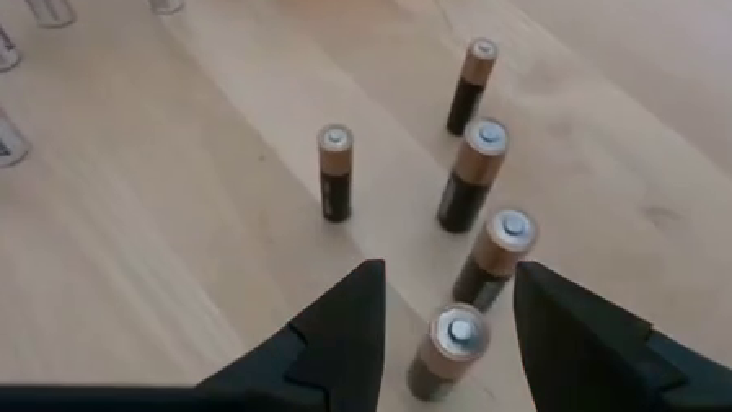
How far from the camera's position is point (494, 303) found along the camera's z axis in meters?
0.173

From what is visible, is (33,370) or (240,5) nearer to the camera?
(33,370)

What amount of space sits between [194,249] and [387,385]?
0.076m

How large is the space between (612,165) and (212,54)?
17.0 cm

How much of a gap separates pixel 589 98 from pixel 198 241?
169 mm

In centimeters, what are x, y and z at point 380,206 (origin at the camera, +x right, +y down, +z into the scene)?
(0.6, 0.0, 19.1)

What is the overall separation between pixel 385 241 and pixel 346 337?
0.112 meters

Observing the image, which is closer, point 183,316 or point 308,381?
point 308,381

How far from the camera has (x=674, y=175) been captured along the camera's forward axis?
0.669 ft

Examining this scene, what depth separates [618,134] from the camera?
214 millimetres

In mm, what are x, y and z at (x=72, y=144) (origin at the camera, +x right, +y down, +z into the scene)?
(-106, -23, 199)

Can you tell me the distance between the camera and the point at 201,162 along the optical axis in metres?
0.198

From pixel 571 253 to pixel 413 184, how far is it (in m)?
0.062

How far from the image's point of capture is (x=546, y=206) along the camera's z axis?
0.194 meters

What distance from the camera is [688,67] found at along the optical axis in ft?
0.774

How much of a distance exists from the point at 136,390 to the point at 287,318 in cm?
13.3

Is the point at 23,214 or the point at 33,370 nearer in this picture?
the point at 33,370

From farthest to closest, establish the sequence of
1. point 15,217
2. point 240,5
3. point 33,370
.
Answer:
point 240,5 > point 15,217 > point 33,370

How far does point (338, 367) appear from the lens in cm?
6.5

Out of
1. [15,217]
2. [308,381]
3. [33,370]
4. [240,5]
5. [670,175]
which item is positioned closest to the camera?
[308,381]

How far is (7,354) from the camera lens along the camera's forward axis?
0.161 metres

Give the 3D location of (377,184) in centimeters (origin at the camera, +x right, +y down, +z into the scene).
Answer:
(0.5, -0.8, 19.6)

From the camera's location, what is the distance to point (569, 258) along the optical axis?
0.601 ft
